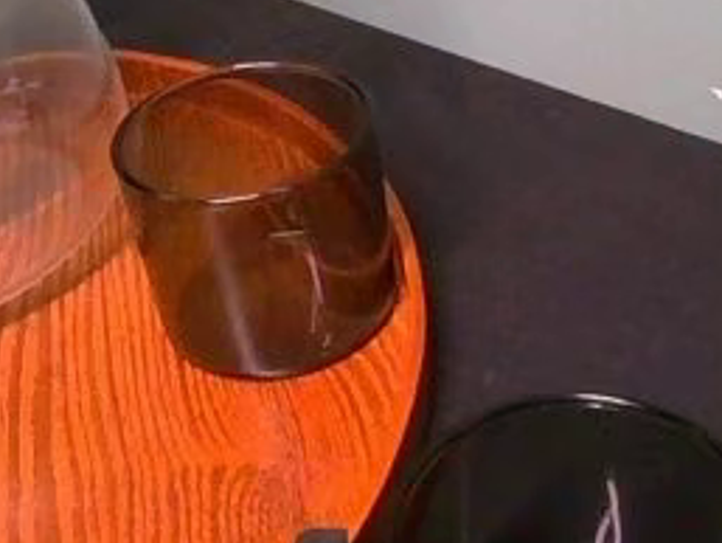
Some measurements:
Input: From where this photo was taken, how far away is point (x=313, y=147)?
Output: 317 millimeters.
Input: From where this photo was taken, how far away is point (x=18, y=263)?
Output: 319 millimeters.
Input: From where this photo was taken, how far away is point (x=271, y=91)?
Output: 313 millimeters.
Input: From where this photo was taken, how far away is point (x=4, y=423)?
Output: 298 millimeters.
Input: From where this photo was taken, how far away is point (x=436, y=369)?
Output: 297 millimeters.
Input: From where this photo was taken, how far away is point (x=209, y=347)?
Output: 295 millimeters.
